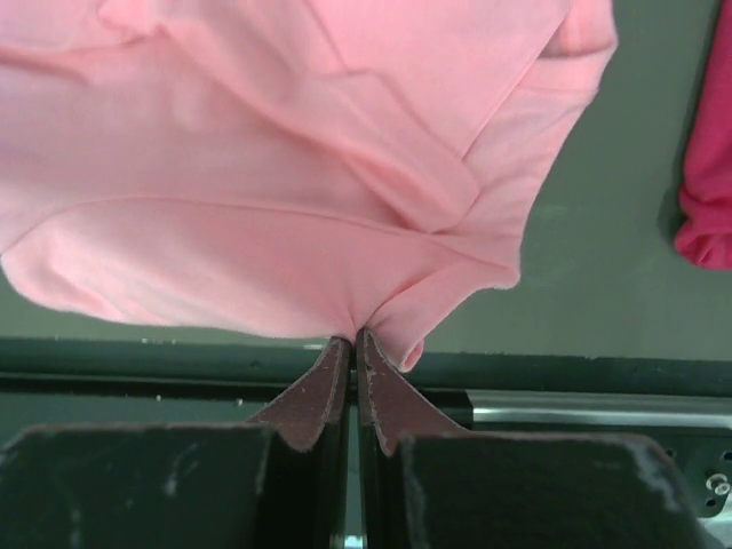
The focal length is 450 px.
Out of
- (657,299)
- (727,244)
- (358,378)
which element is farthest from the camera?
(657,299)

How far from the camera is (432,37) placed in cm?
20.2

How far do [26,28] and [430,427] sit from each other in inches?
9.83

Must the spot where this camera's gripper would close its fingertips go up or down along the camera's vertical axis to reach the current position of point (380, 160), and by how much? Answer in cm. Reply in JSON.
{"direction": "up", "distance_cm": 7.4}

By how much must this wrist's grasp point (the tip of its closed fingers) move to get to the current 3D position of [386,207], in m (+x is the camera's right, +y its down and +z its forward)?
(0.013, -0.053, 0.058)

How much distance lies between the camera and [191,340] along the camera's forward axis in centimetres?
27.5

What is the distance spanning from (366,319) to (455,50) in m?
0.132

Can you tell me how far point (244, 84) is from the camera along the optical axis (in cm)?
20.1

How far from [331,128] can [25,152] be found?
14.3 centimetres

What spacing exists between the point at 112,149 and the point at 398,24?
14.4 centimetres

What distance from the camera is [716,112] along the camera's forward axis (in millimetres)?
211

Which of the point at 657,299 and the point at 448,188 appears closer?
the point at 448,188

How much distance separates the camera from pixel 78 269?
197 mm

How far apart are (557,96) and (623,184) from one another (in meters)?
0.066

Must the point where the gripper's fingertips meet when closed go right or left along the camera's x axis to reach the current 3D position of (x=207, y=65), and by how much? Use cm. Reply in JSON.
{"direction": "left", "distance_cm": 6.8}

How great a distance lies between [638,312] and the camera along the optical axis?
262mm

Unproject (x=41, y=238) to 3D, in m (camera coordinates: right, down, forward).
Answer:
(-0.145, -0.018, 0.198)

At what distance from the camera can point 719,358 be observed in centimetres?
27.2

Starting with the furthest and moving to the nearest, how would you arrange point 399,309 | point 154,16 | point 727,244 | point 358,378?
1. point 727,244
2. point 154,16
3. point 399,309
4. point 358,378

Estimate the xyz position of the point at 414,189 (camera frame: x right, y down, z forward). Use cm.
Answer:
(2.2, -4.1, 20.4)

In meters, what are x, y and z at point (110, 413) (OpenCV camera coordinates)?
(-0.170, 0.090, 0.295)

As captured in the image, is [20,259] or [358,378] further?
[20,259]

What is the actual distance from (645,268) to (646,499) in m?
0.263

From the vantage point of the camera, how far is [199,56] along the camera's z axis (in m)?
0.200

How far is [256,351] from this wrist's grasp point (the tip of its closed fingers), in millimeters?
149

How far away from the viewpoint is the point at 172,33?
19.7cm
